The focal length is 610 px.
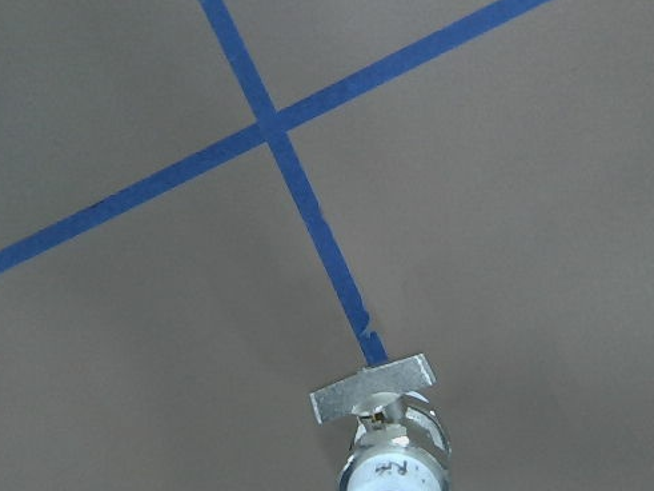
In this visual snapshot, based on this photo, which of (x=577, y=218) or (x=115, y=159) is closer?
(x=577, y=218)

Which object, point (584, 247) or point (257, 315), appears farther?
point (257, 315)

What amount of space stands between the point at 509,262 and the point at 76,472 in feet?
0.797

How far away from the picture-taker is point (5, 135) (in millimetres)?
311

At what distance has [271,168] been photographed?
0.291m

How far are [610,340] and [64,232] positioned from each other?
266 millimetres

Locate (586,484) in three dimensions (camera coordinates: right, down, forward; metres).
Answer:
(0.121, 0.111, 0.280)

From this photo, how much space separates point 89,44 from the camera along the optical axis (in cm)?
30.0

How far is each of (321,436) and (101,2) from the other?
23.4cm

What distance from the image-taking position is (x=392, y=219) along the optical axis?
28.5 centimetres

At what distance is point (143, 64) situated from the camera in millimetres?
297

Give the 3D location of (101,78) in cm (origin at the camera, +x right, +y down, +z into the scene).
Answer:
(-10.8, -8.1, 30.1)

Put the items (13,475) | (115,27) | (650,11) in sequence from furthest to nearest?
(13,475)
(115,27)
(650,11)

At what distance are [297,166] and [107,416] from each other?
0.160 m

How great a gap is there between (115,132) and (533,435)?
246 millimetres

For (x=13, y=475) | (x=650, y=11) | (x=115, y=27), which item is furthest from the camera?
(x=13, y=475)

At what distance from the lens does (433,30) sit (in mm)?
276

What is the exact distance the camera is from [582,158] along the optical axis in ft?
0.884

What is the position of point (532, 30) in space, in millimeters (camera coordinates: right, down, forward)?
(90, -95, 269)

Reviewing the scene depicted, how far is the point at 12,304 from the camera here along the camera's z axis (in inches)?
12.50

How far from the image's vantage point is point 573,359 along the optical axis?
277mm

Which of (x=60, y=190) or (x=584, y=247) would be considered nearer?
(x=584, y=247)

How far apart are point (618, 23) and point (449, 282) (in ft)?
0.440
